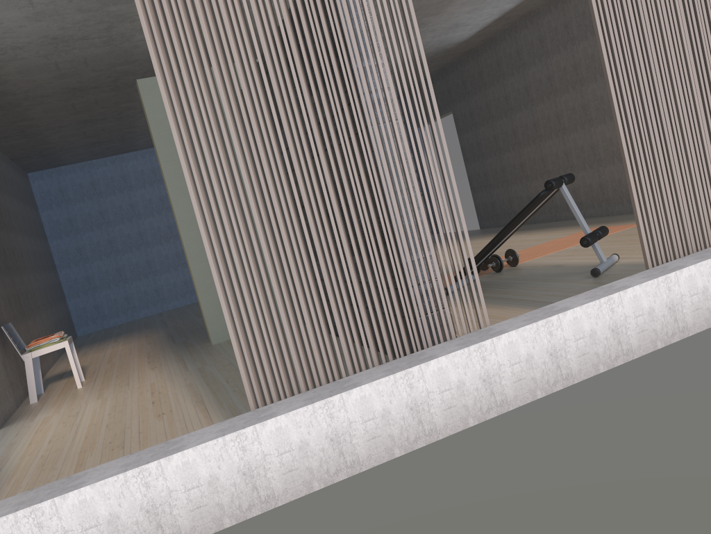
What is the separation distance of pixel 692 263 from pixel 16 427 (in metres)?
4.44

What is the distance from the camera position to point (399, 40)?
2576mm

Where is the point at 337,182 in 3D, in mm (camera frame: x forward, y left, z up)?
(2486, 74, 341)

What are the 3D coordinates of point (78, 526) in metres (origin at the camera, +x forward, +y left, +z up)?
(1.98, 0.89, -0.84)

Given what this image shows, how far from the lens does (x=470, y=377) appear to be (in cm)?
246

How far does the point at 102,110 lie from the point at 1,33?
9.52ft

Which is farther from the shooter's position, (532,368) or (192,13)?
(532,368)

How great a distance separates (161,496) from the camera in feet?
6.78

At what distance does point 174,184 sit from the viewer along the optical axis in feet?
18.6

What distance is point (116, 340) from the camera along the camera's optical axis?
8.22 metres

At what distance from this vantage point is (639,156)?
3019 millimetres

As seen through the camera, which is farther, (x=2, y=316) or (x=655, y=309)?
(x=2, y=316)

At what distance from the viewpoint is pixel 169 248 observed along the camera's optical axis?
10.7 metres

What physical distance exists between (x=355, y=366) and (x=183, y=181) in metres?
3.75

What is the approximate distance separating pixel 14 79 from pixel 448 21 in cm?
474

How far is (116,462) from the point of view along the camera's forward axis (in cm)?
215

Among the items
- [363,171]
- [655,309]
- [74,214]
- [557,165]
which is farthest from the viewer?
[74,214]

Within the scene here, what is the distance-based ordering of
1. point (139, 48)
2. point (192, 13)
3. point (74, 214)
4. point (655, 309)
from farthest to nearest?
point (74, 214) → point (139, 48) → point (655, 309) → point (192, 13)

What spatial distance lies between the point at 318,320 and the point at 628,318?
1.38 metres

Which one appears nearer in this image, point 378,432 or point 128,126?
point 378,432

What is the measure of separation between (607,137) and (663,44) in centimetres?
456

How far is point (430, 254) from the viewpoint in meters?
3.19

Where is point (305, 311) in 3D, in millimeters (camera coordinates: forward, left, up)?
(2443, 200, -175)
